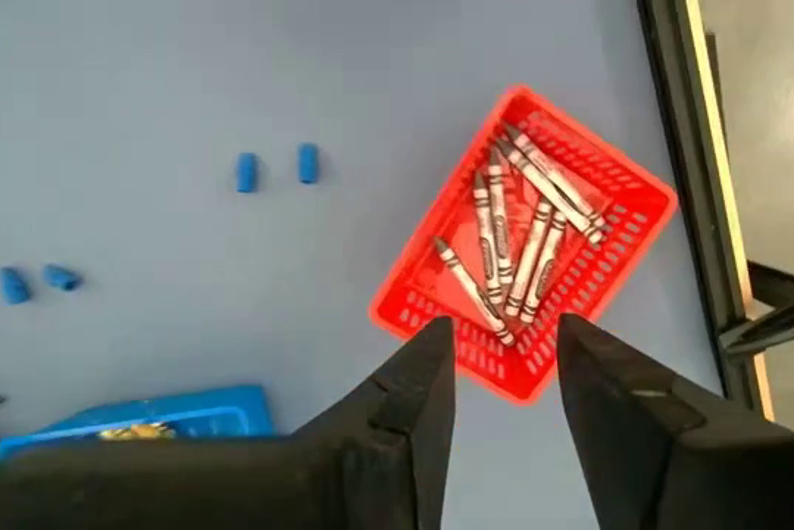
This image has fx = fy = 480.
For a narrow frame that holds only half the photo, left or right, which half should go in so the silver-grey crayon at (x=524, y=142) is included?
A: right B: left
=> A: right
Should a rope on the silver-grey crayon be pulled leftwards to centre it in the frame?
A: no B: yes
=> B: yes
